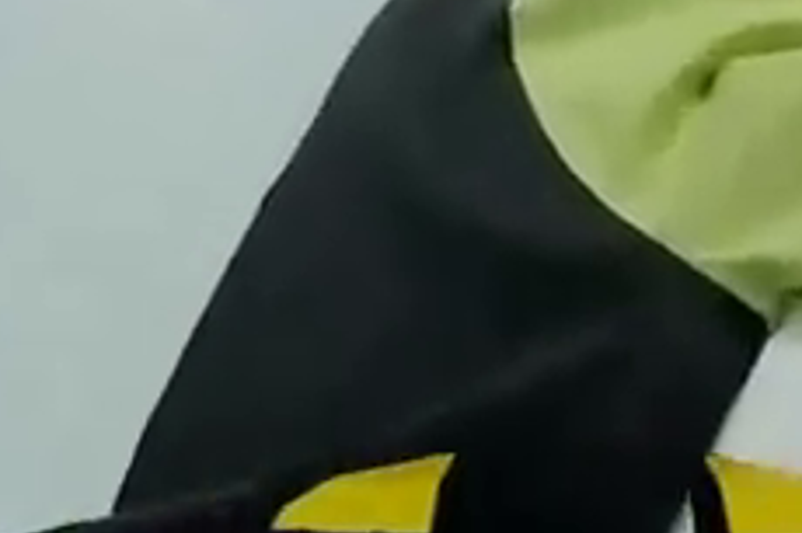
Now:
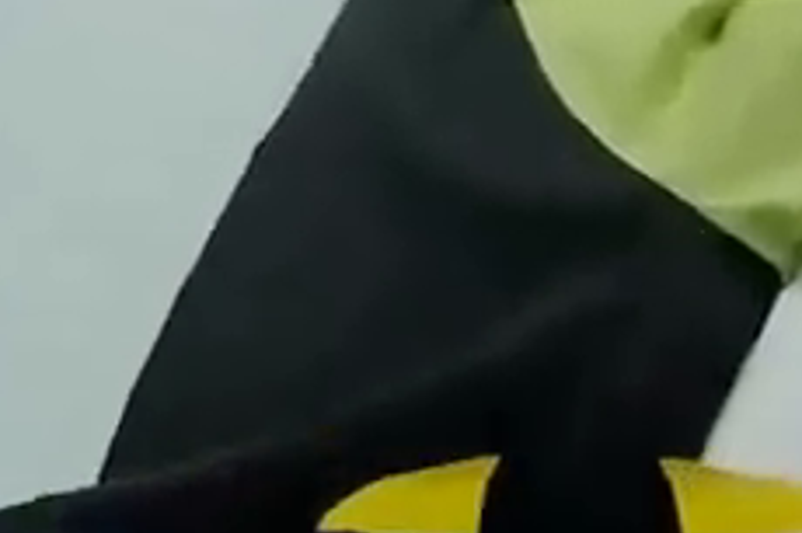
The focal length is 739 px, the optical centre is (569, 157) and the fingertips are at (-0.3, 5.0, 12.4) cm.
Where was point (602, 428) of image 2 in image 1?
[594, 468]
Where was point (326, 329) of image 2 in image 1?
[338, 368]
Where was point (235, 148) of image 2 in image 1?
[243, 194]
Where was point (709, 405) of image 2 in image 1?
[700, 444]
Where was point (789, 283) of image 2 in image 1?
[776, 331]
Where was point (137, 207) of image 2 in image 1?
[144, 242]
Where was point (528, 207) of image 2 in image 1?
[529, 257]
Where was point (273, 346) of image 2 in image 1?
[287, 383]
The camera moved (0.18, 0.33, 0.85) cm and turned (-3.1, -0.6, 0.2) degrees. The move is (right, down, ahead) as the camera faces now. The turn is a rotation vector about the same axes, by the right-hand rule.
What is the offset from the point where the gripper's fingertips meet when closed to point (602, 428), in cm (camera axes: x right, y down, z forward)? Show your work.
Same point in image 1: (594, 468)
Lens distortion: too large to triangulate
Depth by eye: about 13.2 cm
Right of the camera: about 0.6 cm
Down from the camera: about 5.1 cm
From the fingertips = (right, down, depth) - fingertips = (0.6, 5.1, 13.2) - (-0.3, 5.0, 12.4) = (0.9, 0.1, 0.8) cm
Between the fingers? maybe
